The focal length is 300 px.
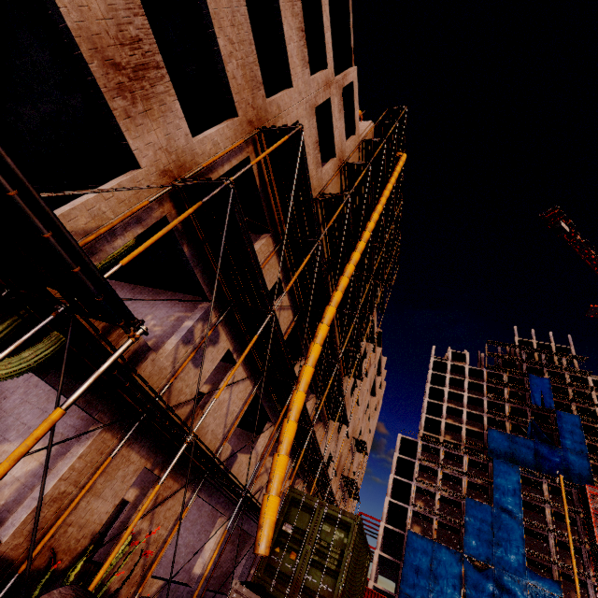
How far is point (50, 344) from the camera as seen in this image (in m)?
5.01

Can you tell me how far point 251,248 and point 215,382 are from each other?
23.1 feet

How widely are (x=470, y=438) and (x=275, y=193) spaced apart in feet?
248

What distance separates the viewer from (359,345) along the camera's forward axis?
21406 millimetres

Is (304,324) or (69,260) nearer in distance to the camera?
(69,260)

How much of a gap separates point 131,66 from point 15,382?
897cm

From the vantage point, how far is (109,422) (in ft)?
21.9

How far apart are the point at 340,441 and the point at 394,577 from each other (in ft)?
181

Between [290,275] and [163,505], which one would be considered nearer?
[163,505]

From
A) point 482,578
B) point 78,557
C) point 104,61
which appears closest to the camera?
point 104,61

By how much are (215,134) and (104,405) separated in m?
7.33

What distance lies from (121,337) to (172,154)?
174 inches

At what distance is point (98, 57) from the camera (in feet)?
17.8

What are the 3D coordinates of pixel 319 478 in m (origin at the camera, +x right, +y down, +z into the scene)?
(1.34, 12.00, 19.95)

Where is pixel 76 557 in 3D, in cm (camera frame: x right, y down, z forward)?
(-480, 557, 645)

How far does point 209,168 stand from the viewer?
8.26 meters

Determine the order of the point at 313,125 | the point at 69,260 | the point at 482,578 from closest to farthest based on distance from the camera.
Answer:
the point at 69,260 → the point at 313,125 → the point at 482,578

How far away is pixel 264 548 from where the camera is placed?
6953mm

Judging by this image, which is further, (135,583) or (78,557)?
(135,583)

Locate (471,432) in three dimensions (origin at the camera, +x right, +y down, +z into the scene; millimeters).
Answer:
(37152, 28695, 64438)

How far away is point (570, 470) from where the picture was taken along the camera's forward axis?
176 feet

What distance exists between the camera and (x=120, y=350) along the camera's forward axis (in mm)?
3131

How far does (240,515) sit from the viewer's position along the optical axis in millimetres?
12305
